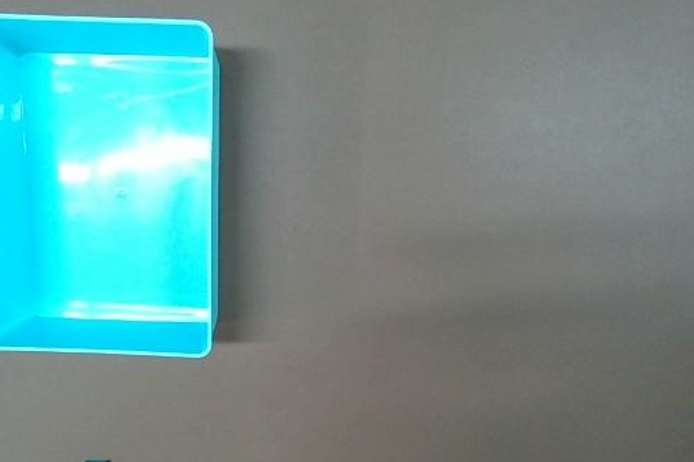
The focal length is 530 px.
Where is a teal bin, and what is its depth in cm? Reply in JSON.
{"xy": [89, 114], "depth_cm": 59.1}
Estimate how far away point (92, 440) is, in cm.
66.8
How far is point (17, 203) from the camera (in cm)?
59.7
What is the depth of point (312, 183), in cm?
60.6
